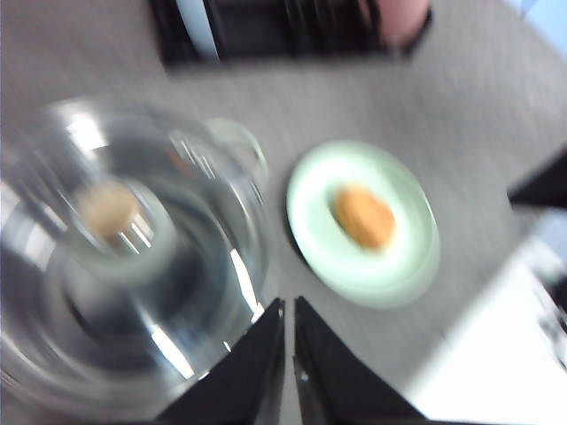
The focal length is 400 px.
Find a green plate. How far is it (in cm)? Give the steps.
Location: (386, 278)
Opposite edges: (323, 144), (403, 303)
Apparent size = √((403 - 323)² + (303 - 144)²) = 178 px
Real size ≈ 24.6 cm
Depth = focal length × real size / apparent size = 400 × 24.6 / 178 = 55.3 cm
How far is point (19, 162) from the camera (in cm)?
33.2
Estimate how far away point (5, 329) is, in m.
0.296
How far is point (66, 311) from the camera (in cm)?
38.4
